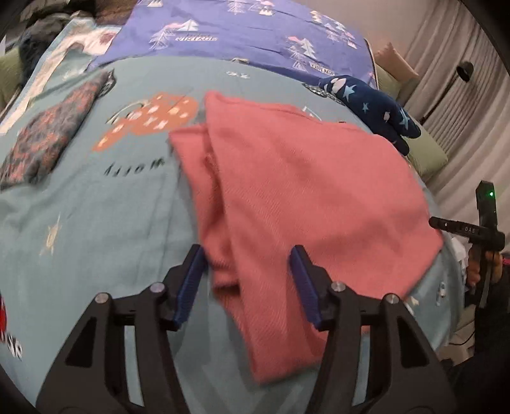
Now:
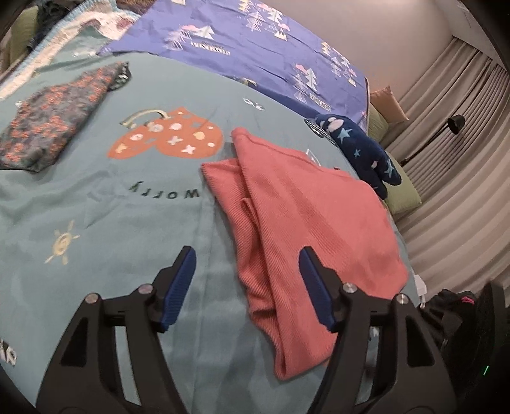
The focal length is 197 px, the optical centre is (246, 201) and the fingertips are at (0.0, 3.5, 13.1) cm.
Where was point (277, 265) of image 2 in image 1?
[243, 226]
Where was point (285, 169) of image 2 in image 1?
[267, 123]
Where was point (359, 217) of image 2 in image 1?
[374, 170]
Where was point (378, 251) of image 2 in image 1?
[403, 209]
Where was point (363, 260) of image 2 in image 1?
[384, 219]
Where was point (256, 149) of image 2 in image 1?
[228, 108]
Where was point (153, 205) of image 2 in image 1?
[121, 183]
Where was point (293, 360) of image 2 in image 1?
[266, 356]
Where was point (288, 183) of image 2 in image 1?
[271, 136]
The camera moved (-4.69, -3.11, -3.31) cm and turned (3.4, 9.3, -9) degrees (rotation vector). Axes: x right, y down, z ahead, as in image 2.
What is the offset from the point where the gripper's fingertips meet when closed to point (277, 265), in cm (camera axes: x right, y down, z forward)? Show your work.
Match in image 1: (243, 226)
Lens distortion: small
Without the rotation = (243, 226) rotated by (-3.4, -9.3, 9) degrees = (206, 235)
Shift in x = 206 - 277 = -71 px
Pixels from centre = 206 - 246 = -40 px
Depth = (focal length * move right - pixels from centre * move ahead) / shift = (197 * (-4.69) - (-40) * (-3.31)) / (-71) = (-923.93 - 132.4) / (-71) = -1056.33 / (-71) = 14.9 cm
Right of the camera ~ 2.5 cm
Down from the camera ~ 5.1 cm
From the fingertips = (right, down, depth) - fingertips = (2.5, 5.1, 14.9) - (0.0, 3.5, 13.1) = (2.5, 1.6, 1.8) cm
Is that point where the fingertips would close? no
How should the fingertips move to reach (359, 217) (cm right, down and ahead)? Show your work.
Match in image 1: (374, 170)
Lens distortion: too large to triangulate
Estimated depth ~ 28.4 cm
Right of the camera ~ 18.5 cm
Down from the camera ~ 2.7 cm
From the fingertips = (right, down, depth) - fingertips = (18.5, 2.7, 28.4) - (0.0, 3.5, 13.1) = (18.5, -0.8, 15.3) cm
Is that point where the fingertips would close? no
